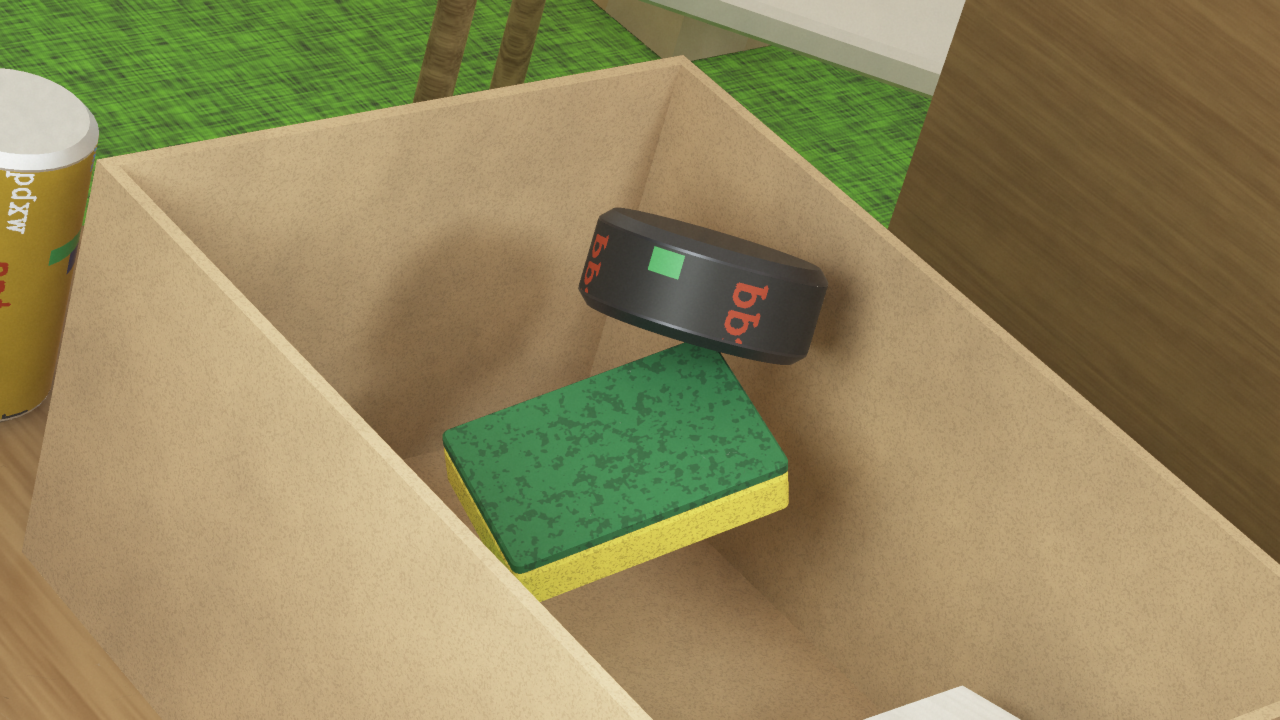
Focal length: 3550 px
How far is point (x=449, y=234) from me, looking through this camera? Answer in feet. -> Around 4 feet.
In the actual world, point (x=428, y=635) is how far from point (x=676, y=189)? Answer in feet. -> Around 1 foot.
Point (x=192, y=474) and point (x=676, y=189): which one is nearer to the camera? -> Point (x=192, y=474).
Tell me: point (x=1019, y=334) or the sponge seen at (x=616, y=469), which is nearer the camera? -> The sponge seen at (x=616, y=469).
